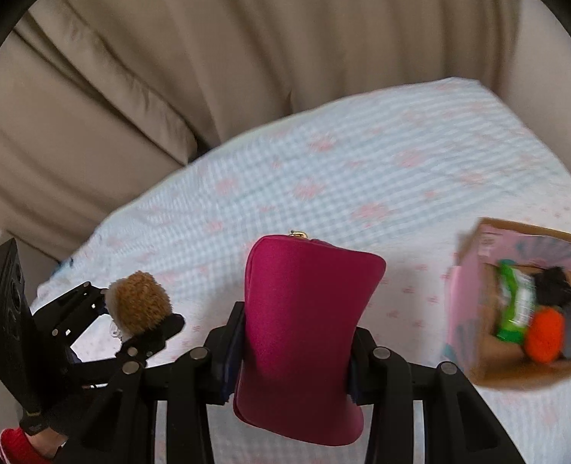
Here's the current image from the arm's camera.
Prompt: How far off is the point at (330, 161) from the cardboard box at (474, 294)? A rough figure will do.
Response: 316 millimetres

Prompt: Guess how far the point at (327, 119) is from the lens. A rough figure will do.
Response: 421 millimetres

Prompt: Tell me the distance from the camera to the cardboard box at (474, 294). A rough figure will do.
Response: 171 millimetres

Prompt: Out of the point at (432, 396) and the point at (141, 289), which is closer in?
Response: the point at (432, 396)

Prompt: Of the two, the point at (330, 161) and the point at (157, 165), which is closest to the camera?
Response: the point at (330, 161)

